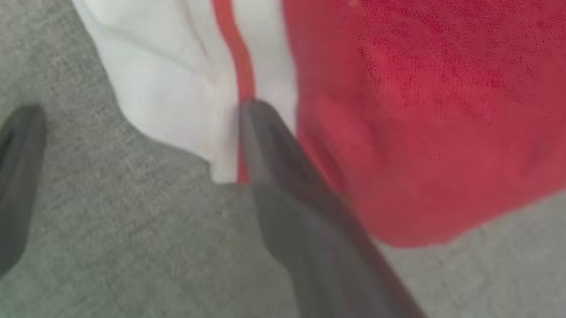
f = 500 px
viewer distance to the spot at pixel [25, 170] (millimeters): 79
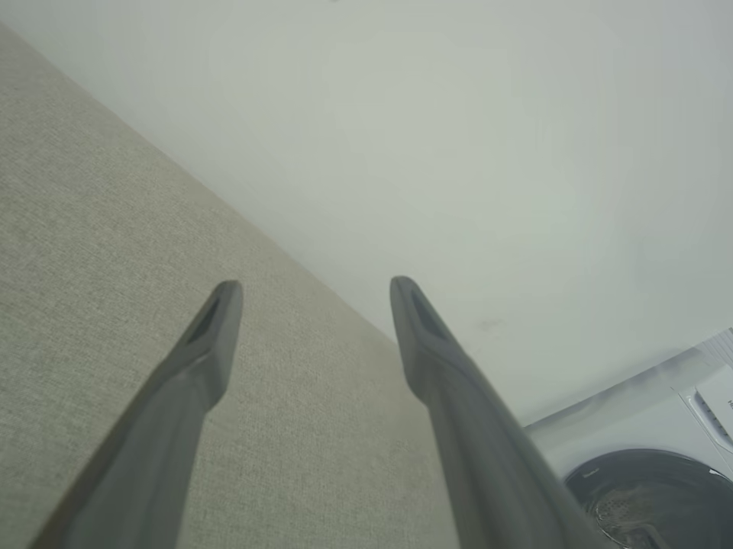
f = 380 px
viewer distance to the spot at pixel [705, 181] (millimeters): 792
